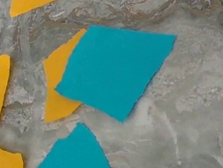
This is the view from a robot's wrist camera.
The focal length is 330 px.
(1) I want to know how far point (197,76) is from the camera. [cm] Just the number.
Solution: 19.4
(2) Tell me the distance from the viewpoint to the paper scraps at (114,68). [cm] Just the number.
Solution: 21.2
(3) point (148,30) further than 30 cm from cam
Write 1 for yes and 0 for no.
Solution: 0
